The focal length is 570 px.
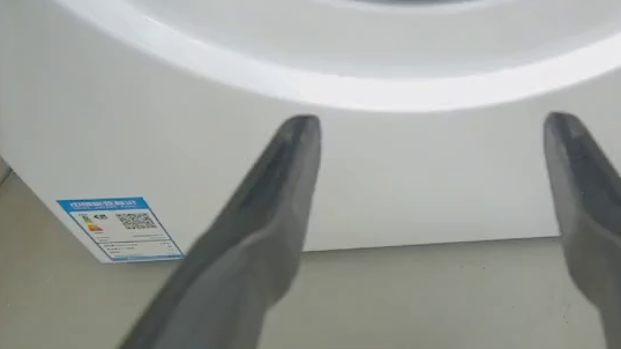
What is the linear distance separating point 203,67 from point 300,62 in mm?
60

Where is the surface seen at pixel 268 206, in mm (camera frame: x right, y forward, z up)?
(-6, 92, -5)

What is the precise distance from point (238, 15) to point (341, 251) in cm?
30.3

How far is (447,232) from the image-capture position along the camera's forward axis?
531 mm

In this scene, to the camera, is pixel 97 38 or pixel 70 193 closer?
pixel 97 38

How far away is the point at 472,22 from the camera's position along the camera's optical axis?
343mm

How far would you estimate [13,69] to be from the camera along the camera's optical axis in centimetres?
38.2

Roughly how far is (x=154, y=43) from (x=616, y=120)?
1.037ft

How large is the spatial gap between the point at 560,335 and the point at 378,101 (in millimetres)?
294

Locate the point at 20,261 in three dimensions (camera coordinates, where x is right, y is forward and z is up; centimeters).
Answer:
(-28.5, 65.9, -8.4)

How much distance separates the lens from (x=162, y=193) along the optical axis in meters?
0.492

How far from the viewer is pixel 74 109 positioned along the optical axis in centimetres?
41.0

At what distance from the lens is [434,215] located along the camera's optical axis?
0.506 m

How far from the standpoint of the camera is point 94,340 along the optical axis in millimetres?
592

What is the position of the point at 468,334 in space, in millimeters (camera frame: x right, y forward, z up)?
(143, 524, -147)

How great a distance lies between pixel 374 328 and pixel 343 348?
32 millimetres

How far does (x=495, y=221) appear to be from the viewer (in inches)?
20.04

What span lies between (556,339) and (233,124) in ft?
1.132

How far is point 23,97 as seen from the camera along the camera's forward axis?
40.3 centimetres
